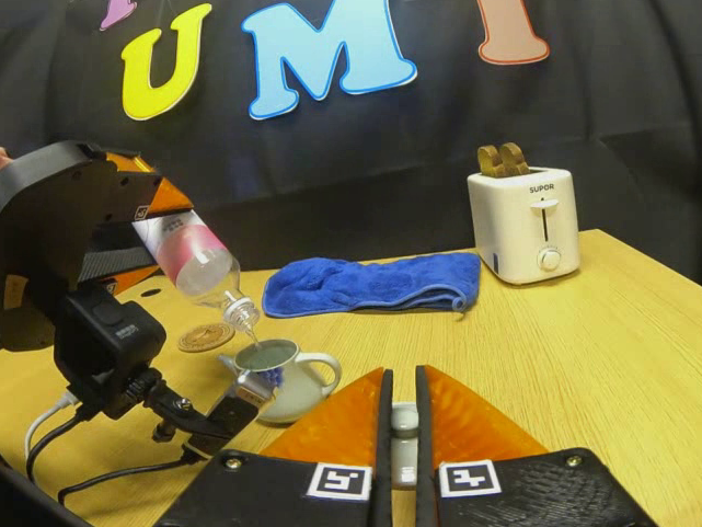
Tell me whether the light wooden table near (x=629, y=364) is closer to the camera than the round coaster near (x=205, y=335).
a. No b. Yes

b

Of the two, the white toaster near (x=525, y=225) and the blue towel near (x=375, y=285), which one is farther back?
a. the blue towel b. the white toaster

a

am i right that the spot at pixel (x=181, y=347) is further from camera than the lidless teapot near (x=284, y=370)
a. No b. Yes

b

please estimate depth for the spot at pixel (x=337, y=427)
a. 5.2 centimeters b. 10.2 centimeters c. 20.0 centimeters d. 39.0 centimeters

b

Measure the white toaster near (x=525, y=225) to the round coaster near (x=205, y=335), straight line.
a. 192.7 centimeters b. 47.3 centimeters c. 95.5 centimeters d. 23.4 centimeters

b

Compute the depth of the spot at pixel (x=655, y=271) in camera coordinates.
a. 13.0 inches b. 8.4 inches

a

